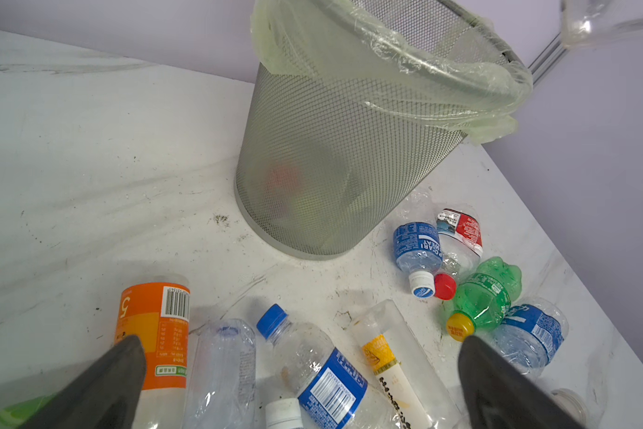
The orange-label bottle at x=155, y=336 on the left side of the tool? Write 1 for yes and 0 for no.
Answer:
1
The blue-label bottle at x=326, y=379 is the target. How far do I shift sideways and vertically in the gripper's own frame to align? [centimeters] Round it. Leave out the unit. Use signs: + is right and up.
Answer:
(2, -19)
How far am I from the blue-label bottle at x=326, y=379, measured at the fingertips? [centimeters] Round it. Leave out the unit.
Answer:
22
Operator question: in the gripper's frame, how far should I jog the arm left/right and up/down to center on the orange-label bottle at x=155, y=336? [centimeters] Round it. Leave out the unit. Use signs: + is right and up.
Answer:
(-12, -13)
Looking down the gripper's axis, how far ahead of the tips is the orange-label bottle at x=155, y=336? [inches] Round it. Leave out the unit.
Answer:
4
